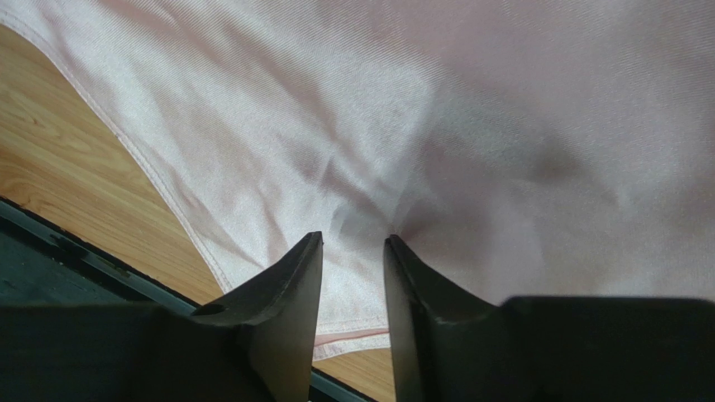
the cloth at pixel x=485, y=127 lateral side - Right.
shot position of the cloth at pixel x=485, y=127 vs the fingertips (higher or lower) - Higher.
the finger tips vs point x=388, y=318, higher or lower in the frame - Higher.
